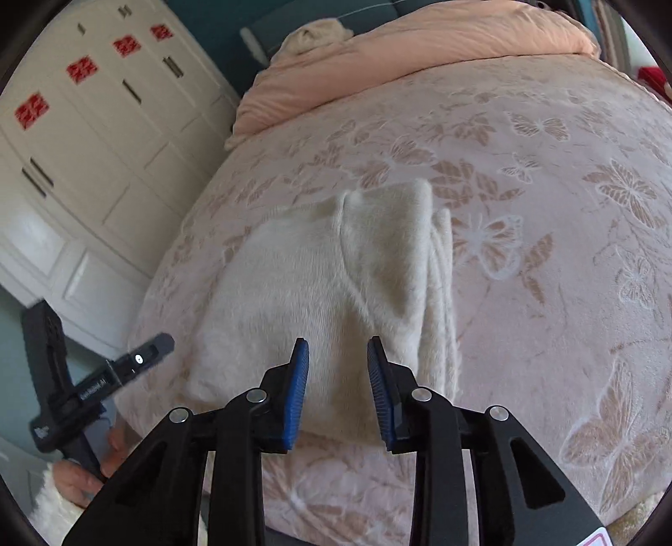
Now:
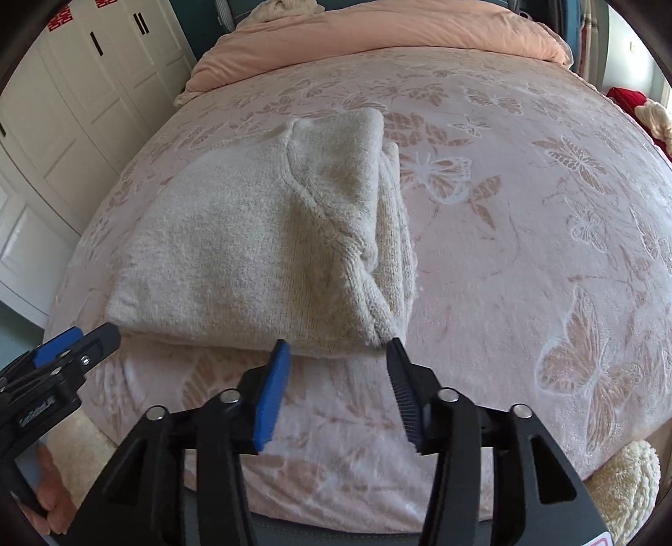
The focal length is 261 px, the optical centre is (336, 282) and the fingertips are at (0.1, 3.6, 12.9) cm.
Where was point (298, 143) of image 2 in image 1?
[350, 230]
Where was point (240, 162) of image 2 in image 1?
[297, 251]
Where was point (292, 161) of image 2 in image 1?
[345, 254]
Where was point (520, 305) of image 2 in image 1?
[558, 387]
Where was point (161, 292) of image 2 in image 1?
[238, 380]
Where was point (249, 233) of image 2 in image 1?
[310, 338]
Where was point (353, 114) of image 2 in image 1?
[400, 189]
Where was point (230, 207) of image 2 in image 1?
[291, 308]
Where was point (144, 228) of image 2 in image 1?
[215, 319]
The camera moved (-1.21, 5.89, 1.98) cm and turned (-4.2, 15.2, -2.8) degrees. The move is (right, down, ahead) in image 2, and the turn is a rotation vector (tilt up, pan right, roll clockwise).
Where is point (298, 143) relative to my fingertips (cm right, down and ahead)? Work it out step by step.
Same point in image 1: (350, 230)
Lens distortion: too large to triangulate
Depth ≈ 20.9 cm
Right of the camera ≈ -3.5 cm
Down from the camera ≈ -12.5 cm
Offset = (right, down, depth) - fingertips = (-3.5, -12.5, 20.9) - (0.1, 3.6, 12.9) = (-3.6, -16.1, 8.0) cm
Would the fingertips close on that exact spot? no
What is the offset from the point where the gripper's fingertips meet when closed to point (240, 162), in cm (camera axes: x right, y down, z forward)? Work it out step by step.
Same point in image 1: (297, 251)
Lens distortion: too large to triangulate
Depth ≈ 20.7 cm
Right of the camera ≈ -8.7 cm
Down from the camera ≈ -10.9 cm
Offset = (right, down, depth) - fingertips = (-8.7, -10.9, 20.7) - (0.1, 3.6, 12.9) = (-8.8, -14.5, 7.8) cm
Would the fingertips close on that exact spot? no
